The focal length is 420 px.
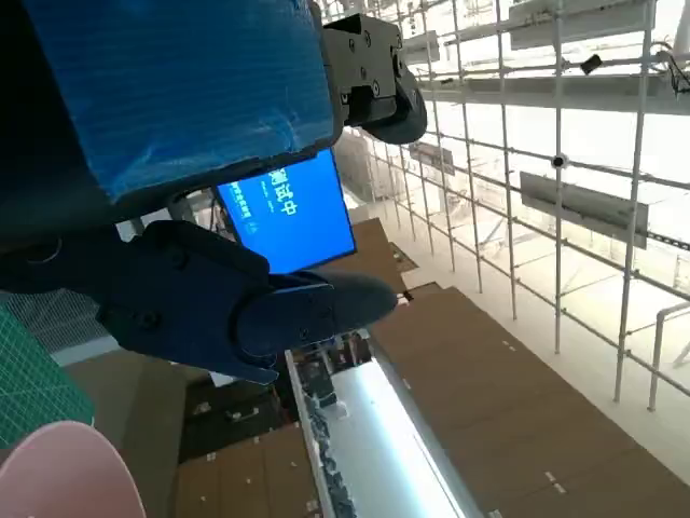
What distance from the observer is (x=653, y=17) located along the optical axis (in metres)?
2.059

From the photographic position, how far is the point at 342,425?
316.4 cm

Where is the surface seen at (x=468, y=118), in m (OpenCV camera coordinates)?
(1.139, -1.311, 3.848)

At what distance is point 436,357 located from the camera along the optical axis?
3075 mm

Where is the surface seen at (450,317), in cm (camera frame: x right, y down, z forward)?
(87.0, 45.8, 346.0)

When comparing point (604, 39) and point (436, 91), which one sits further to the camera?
point (436, 91)

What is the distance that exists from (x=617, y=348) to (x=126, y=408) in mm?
3120

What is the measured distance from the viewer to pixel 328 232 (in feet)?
4.514

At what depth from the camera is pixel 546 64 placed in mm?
2813

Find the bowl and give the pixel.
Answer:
(65, 476)

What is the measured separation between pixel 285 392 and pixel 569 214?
2492 mm

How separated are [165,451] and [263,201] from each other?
6.832ft

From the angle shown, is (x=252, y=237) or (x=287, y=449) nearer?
(x=252, y=237)

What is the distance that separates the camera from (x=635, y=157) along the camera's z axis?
2408 mm

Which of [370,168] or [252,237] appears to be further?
[370,168]

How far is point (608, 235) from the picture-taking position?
2.792m

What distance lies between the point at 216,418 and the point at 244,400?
23.4 cm

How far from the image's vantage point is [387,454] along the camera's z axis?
289.5 centimetres
